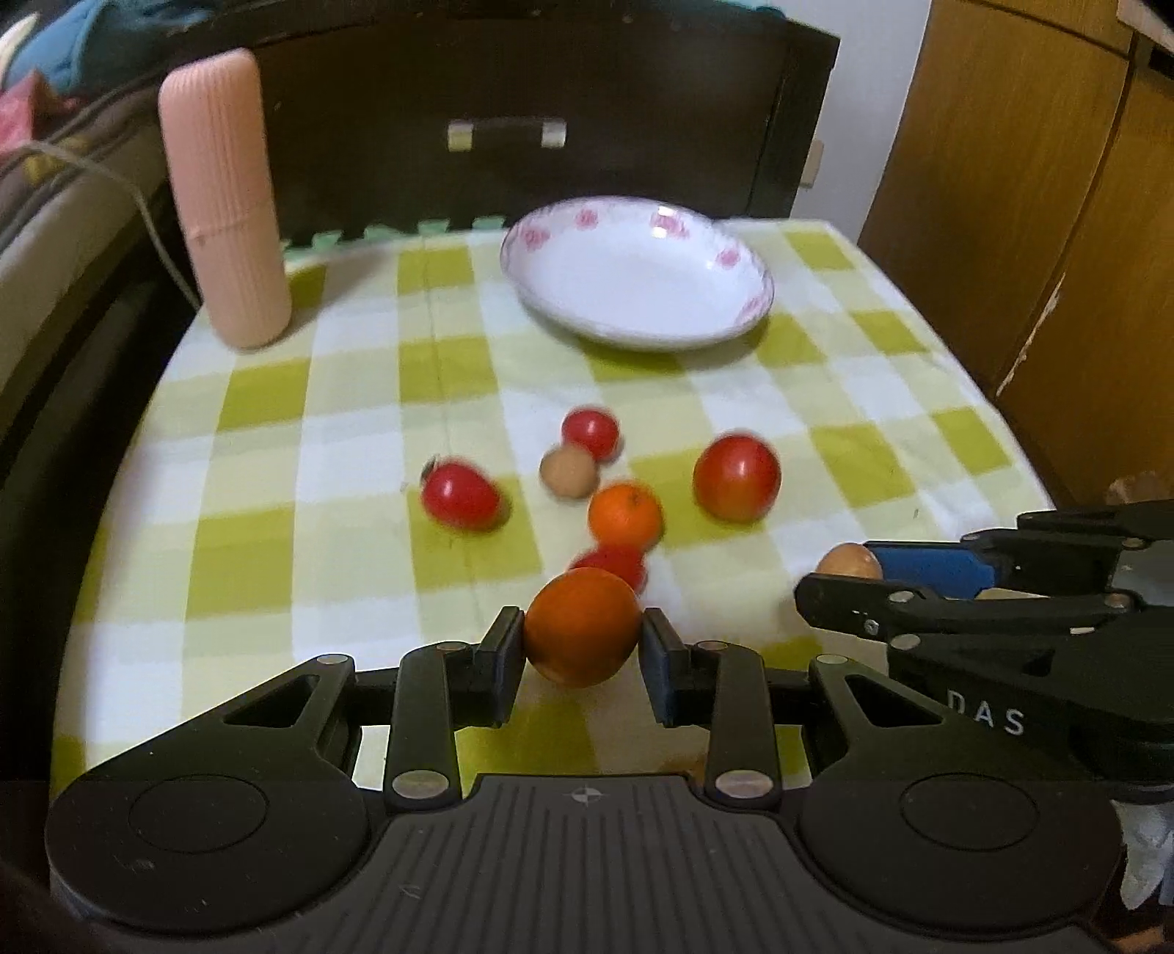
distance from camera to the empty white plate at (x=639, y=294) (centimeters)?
35.9
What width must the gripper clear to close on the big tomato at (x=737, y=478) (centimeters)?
4.2
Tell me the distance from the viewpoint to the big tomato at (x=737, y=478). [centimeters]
23.9
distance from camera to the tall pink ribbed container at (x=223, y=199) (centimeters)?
21.4
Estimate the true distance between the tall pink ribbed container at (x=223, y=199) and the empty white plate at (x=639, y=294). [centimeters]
27.4
